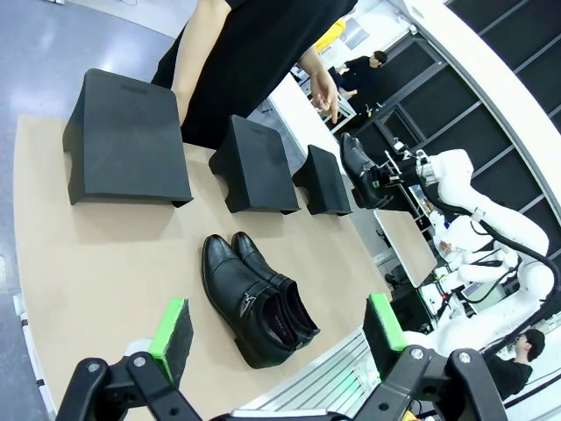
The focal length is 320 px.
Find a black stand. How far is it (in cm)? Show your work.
Location: (318, 175)
Edge pixels: (307, 148), (328, 213)
Apparent size = sqrt((328 - 307)**2 + (213 - 148)**2) = 68 px
Physical size ~ 23.6 cm
Distance = focal length * physical size / apparent size = 320 * 23.6 / 68 = 111.1 cm
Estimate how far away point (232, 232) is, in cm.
70.9
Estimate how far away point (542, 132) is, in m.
3.069
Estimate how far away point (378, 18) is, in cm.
424.1
